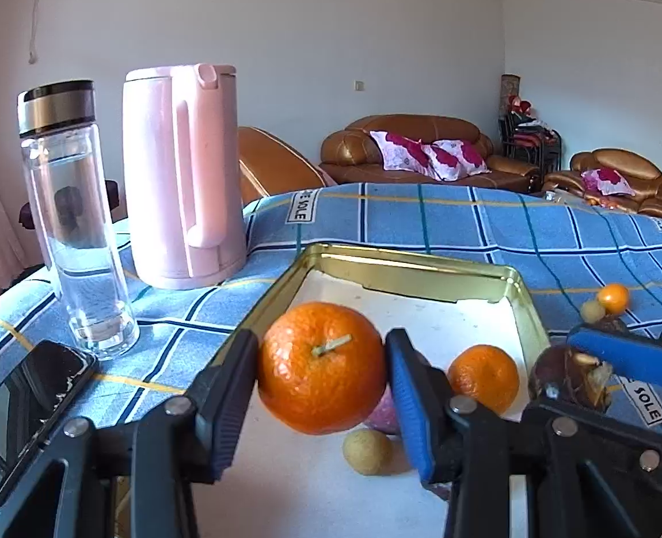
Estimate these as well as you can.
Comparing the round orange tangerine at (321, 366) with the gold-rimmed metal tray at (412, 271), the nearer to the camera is the round orange tangerine.
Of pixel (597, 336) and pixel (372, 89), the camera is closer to pixel (597, 336).
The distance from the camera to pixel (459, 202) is 452 mm.
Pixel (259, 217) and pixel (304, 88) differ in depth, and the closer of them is pixel (259, 217).
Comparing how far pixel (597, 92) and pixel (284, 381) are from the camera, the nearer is pixel (284, 381).
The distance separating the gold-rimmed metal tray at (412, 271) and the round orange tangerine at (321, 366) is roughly 229 mm.
